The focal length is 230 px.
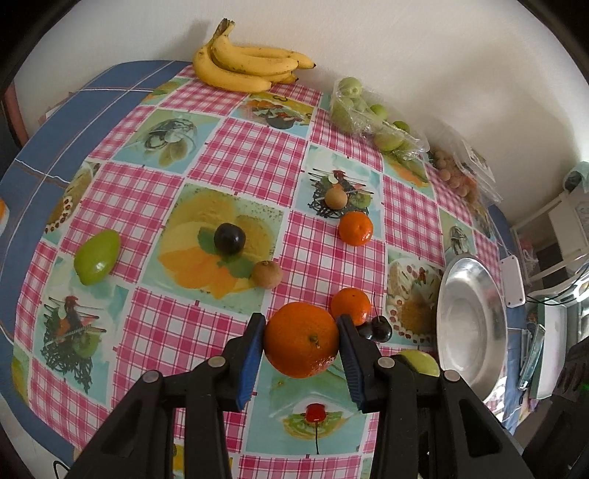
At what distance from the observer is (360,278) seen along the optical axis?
23.8 centimetres

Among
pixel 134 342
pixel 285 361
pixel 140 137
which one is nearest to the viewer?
pixel 285 361

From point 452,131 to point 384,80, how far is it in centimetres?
18.7

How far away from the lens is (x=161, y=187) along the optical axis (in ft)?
0.67

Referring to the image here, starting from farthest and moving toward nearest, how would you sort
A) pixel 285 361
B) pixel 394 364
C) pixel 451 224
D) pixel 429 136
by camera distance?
pixel 429 136
pixel 451 224
pixel 285 361
pixel 394 364

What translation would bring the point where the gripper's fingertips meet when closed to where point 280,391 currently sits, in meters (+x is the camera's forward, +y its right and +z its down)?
(0.041, -0.015, 0.079)

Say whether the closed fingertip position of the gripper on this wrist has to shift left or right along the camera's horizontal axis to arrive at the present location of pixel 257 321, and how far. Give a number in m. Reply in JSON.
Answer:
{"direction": "left", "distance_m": 0.020}

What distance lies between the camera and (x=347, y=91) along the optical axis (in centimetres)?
30.6

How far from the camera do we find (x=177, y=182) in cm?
21.0

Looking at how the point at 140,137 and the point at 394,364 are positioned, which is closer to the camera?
the point at 394,364

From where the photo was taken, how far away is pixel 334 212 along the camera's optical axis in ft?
0.85

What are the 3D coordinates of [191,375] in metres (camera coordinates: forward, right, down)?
(0.065, -0.037, 0.040)

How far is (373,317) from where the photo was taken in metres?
0.23

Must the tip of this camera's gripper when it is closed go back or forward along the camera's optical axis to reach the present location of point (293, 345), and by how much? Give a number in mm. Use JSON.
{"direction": "back", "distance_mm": 33}

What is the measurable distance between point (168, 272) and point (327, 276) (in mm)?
153

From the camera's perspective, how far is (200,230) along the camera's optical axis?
0.20 m

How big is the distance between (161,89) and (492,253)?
29.40 inches

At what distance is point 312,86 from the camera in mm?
366

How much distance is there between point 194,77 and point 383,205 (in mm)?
416

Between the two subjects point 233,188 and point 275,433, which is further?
point 233,188

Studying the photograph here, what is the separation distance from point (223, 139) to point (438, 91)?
442 millimetres

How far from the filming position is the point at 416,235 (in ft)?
0.97

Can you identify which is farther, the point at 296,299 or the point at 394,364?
the point at 296,299

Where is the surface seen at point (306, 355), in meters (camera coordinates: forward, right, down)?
(0.096, 0.004, 0.043)

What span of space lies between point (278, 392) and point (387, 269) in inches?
7.07

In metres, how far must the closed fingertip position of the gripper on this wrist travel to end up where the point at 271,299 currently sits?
0.07

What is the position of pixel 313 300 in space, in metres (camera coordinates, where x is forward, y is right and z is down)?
(0.213, 0.014, 0.039)
